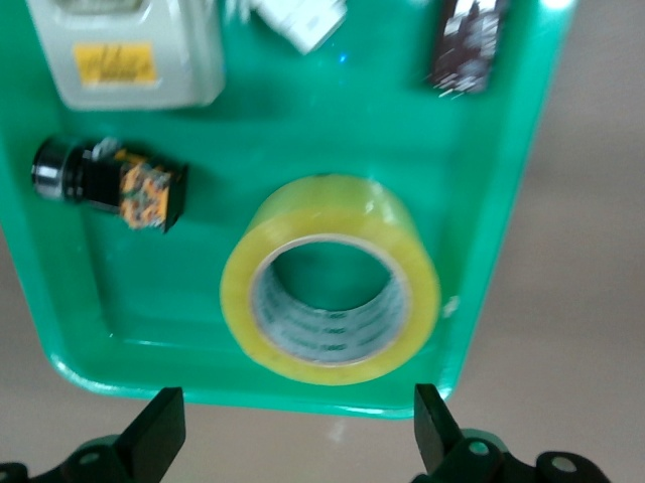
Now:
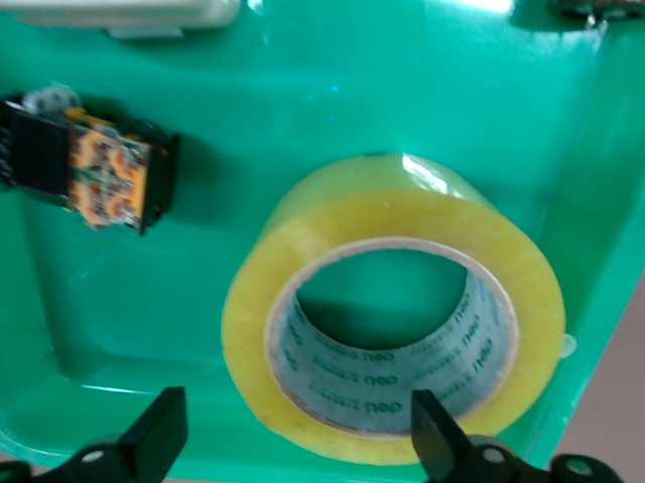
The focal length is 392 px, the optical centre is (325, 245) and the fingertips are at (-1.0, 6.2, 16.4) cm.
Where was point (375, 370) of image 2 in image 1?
[331, 325]
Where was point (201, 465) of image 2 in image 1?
[210, 393]
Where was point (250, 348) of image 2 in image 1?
[238, 306]
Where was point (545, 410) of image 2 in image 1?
[447, 350]
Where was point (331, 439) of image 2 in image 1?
[296, 367]
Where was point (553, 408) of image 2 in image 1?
[453, 348]
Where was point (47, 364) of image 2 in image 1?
[98, 324]
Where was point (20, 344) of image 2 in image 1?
[81, 309]
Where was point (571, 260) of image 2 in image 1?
[457, 246]
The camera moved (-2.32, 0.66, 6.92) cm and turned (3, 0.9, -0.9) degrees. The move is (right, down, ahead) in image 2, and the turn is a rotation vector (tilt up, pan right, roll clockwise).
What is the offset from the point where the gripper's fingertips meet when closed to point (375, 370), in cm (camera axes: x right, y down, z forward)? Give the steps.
Match in image 1: (331, 325)
Lens distortion: small
With the camera's turn undone = (331, 325) rotated by (-3, -0.9, 0.9) degrees = (323, 347)
Parallax in x = 323 - 375 = -52 px
Pixels from centre = 323 - 325 = -2 px
Depth = (focal length · move right - pixels from centre · move ahead) / parallax = (392 · (-2.32) - (-2) · 6.92) / (-52) = (-909.44 - (-13.84)) / (-52) = -895.6 / (-52) = 17.2 cm
Right of the camera = (x - centre x) · depth / focal length = (375 - 325) · 17.2 / 392 = 2.2 cm
Down from the camera = (y - centre y) · depth / focal length = (370 - 245) · 17.2 / 392 = 5.5 cm
From the fingertips = (right, down, depth) - fingertips = (2.2, 5.5, 17.2) - (-1.0, 6.2, 16.4) = (3.2, -0.7, 0.8) cm
Is that point where the fingertips would close? maybe
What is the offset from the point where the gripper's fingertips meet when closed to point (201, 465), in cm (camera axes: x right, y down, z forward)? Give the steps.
Match in image 1: (210, 393)
Lens distortion: small
With the camera's turn undone = (210, 393) rotated by (-3, -0.9, 0.9) degrees = (198, 416)
Parallax in y = 416 - 465 = -49 px
Pixels from centre = 416 - 245 = 171 px
Depth = (focal length · move down - pixels from centre · move ahead) / parallax = (392 · 0.66 - 171 · 6.92) / (-49) = (258.72 - 1183.32) / (-49) = -924.6 / (-49) = 18.9 cm
Right of the camera ≈ -6.0 cm
Down from the camera ≈ 10.8 cm
From the fingertips = (right, down, depth) - fingertips = (-6.0, 10.8, 18.9) - (-1.0, 6.2, 16.4) = (-5.0, 4.6, 2.5) cm
Is that point where the fingertips would close? no
